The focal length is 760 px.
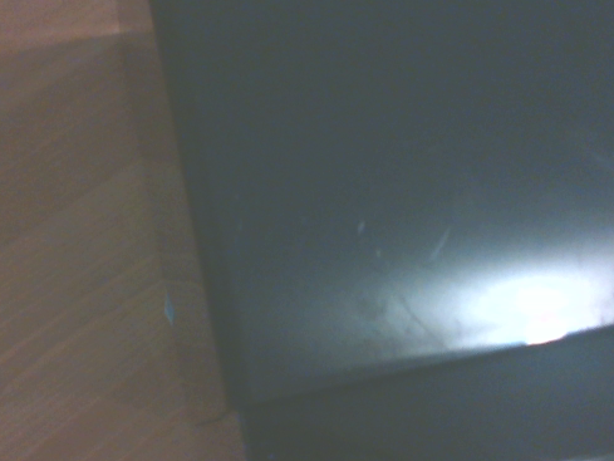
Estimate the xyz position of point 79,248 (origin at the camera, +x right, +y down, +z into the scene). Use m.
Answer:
(-0.090, 0.007, 0.296)

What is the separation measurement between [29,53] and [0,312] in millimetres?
106

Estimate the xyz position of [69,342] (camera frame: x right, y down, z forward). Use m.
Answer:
(-0.091, 0.043, 0.287)

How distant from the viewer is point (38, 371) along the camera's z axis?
282 mm

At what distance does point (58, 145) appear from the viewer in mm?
305

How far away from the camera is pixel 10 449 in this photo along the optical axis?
273mm

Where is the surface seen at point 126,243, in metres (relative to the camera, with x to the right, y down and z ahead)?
(-0.072, 0.005, 0.301)

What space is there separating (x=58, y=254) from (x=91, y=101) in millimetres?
65

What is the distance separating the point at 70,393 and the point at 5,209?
77 millimetres

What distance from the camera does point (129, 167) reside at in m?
0.308

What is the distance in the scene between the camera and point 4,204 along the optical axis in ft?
0.967

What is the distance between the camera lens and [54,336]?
0.939 feet

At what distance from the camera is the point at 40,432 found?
0.907 ft

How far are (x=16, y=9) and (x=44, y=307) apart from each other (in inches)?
4.86

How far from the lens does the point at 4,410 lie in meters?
0.276

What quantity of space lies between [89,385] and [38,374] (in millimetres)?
19

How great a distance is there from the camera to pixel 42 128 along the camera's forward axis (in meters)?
0.305
